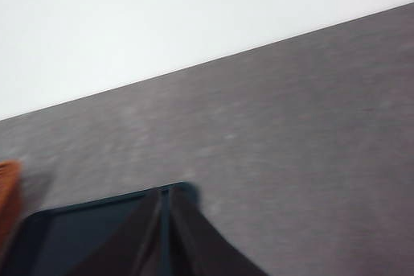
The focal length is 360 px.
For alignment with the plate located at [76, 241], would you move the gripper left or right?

Left!

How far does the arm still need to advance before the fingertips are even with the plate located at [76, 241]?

Still 26.7 centimeters.

